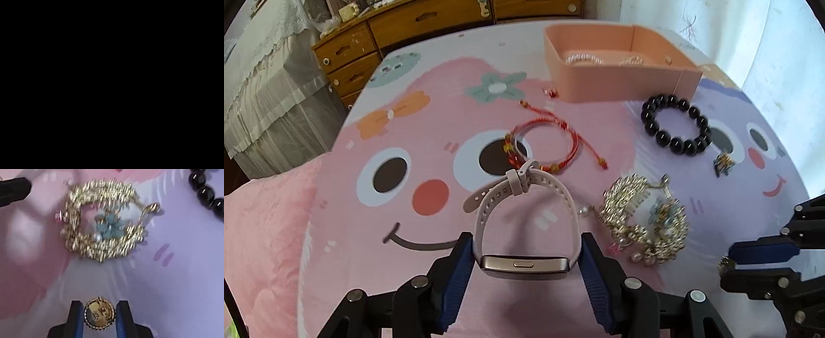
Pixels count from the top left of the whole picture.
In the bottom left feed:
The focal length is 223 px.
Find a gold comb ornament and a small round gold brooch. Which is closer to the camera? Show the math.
Gold comb ornament: pixel (105, 223), depth ~ 16.2 cm
Small round gold brooch: pixel (99, 315), depth ~ 12.7 cm
Comparison: 12.7 < 16.2
Closer to the camera: small round gold brooch
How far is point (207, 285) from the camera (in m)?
0.141
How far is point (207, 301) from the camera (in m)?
0.137
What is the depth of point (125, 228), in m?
0.164
